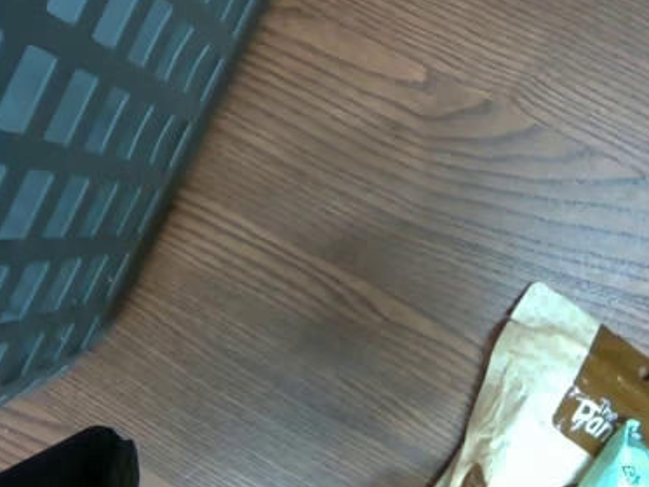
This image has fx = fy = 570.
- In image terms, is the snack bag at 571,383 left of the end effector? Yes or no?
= No
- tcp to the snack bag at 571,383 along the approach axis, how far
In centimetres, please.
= 17.8
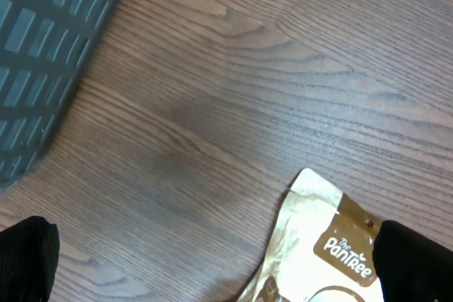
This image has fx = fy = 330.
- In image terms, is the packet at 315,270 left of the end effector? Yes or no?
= No
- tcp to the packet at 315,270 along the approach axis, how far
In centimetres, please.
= 13.5
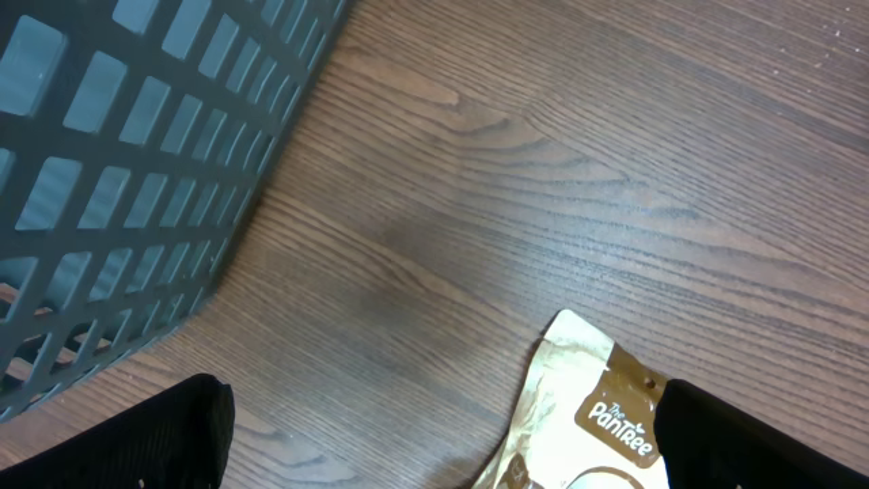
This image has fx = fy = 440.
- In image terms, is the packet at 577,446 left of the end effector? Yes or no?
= No
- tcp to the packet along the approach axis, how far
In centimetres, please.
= 13.5
